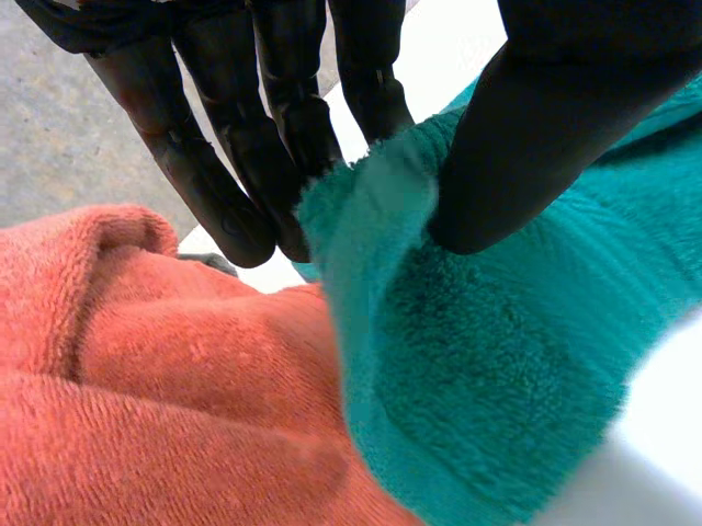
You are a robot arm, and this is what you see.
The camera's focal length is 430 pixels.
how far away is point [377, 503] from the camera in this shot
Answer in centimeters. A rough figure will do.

18

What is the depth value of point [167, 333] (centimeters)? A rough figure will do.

17

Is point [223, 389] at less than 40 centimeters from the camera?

Yes

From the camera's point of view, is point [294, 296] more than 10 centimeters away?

Yes

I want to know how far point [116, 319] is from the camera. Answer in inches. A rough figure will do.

7

